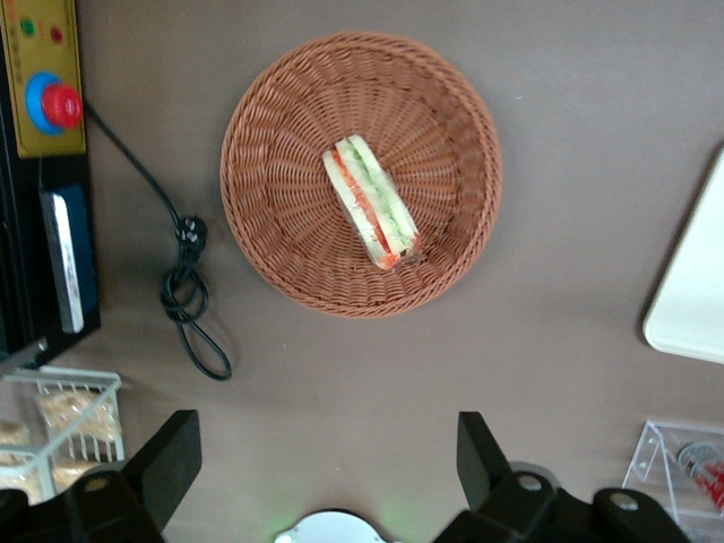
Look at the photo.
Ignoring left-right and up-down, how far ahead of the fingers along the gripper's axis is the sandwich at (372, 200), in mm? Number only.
276
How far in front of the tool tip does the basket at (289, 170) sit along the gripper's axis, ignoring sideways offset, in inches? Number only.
14.0
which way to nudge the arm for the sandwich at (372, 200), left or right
right
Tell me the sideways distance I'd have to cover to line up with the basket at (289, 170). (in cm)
left by 7.2
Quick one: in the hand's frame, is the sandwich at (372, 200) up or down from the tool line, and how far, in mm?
up by 82
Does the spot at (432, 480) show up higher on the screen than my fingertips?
no
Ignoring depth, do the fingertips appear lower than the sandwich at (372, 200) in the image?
yes
